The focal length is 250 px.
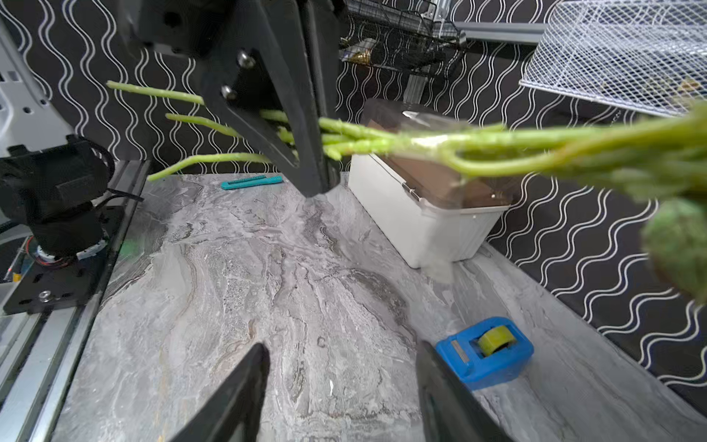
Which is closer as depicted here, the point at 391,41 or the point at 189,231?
the point at 189,231

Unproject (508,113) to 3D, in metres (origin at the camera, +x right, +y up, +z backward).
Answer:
(0.390, 0.227, -0.582)

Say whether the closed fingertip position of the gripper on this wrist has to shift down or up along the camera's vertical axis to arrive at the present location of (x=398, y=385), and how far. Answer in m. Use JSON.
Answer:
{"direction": "down", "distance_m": 0.137}

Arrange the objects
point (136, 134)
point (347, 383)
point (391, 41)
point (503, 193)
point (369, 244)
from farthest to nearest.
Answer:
point (391, 41) → point (136, 134) → point (369, 244) → point (503, 193) → point (347, 383)

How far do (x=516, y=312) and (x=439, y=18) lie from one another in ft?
2.343

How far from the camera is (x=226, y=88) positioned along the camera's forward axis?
4.83 inches

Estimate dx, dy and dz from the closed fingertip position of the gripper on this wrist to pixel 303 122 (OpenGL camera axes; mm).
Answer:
(-19, 90, -18)

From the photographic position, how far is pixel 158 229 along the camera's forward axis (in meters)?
0.427

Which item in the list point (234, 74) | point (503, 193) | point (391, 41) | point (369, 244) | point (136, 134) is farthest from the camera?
point (391, 41)

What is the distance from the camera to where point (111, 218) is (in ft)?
1.353

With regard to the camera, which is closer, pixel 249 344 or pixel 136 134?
pixel 249 344

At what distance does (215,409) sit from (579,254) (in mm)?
637

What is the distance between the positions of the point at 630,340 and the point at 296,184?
24.73 inches

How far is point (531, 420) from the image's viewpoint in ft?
0.955

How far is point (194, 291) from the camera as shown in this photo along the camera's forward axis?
344 mm

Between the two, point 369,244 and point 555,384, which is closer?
point 555,384

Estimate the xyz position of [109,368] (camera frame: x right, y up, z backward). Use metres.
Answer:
(-0.239, -0.145, -0.253)

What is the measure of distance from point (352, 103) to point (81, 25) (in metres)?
0.587

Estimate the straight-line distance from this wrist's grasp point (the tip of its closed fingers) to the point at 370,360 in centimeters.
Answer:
25.0

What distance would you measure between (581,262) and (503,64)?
439 millimetres

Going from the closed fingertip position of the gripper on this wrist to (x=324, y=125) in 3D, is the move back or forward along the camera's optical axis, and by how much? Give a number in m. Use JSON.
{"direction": "forward", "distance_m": 0.021}

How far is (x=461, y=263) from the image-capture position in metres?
0.510

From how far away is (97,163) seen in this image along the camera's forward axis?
0.314m

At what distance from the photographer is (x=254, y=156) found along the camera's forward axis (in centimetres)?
16.7

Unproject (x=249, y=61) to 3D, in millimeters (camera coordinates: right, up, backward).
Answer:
(-42, 65, -111)

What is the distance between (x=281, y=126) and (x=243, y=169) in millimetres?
649

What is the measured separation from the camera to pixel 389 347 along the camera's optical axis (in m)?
0.331
